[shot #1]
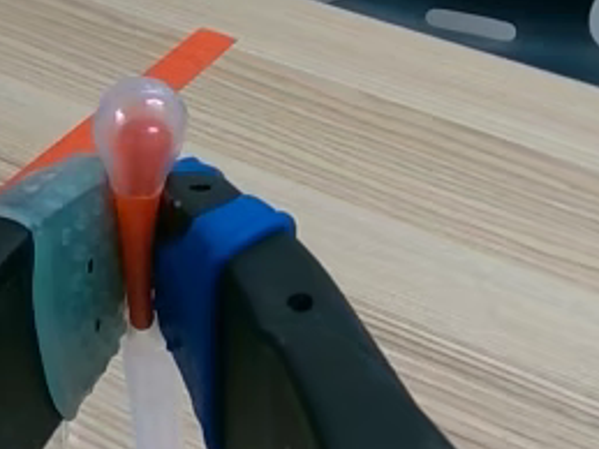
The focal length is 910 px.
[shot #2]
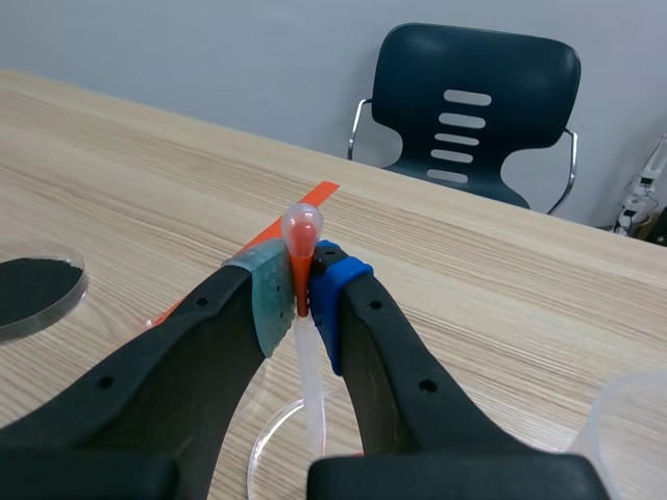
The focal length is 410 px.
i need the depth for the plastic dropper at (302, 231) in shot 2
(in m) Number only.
0.112
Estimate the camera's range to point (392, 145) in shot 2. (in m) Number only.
1.079
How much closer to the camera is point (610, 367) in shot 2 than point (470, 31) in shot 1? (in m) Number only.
0.791
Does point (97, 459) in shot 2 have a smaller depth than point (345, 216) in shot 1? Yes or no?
yes
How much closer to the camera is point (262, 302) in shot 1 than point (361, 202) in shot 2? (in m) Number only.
0.314
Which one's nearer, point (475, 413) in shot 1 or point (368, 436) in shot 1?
point (368, 436) in shot 1
